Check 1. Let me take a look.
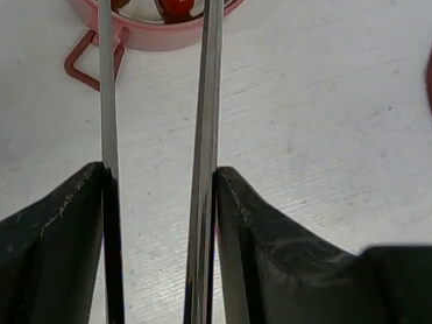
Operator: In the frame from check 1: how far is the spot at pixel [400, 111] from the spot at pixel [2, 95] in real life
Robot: 31.2 centimetres
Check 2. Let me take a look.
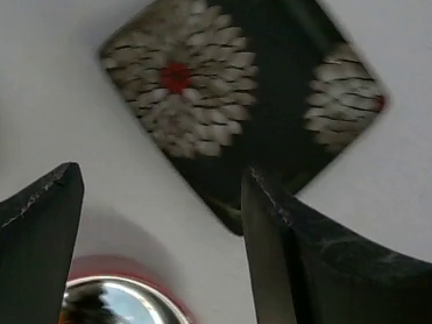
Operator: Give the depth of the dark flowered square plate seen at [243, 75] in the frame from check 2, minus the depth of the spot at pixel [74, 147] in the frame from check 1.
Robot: 6.1 centimetres
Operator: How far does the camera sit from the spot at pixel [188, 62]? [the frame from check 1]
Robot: 34.4 centimetres
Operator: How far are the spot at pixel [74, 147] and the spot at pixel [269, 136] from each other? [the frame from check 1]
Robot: 14.8 centimetres
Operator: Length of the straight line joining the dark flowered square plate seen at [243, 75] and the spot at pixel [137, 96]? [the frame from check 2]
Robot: 9.5 centimetres
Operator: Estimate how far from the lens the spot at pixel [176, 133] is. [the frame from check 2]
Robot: 36.8 centimetres
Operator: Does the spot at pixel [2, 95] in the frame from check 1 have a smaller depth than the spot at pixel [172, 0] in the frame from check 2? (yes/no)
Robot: Yes
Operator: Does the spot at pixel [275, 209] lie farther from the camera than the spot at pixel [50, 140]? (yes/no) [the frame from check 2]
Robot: No
